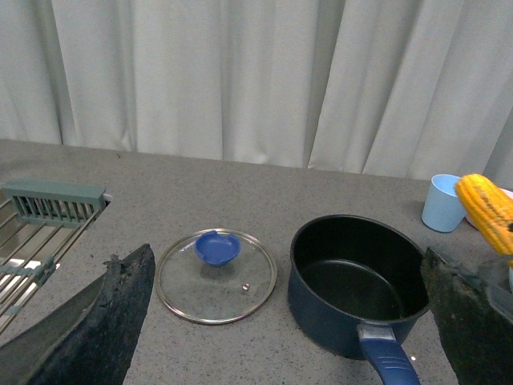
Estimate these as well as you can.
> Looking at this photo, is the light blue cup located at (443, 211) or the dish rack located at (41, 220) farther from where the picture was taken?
The dish rack.
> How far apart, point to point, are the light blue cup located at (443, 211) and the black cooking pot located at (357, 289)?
0.234 meters.
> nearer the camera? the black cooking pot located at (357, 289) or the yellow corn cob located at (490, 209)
The yellow corn cob.
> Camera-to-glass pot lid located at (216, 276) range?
0.450 meters.
